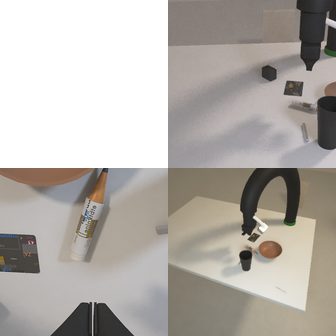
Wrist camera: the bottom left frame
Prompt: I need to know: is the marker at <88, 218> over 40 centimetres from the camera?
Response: No

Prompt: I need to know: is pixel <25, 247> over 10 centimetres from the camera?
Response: Yes

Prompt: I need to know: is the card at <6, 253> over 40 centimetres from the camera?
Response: No

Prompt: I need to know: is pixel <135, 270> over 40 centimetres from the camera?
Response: No

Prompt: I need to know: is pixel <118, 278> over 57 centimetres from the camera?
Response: No

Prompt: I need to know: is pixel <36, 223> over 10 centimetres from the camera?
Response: Yes

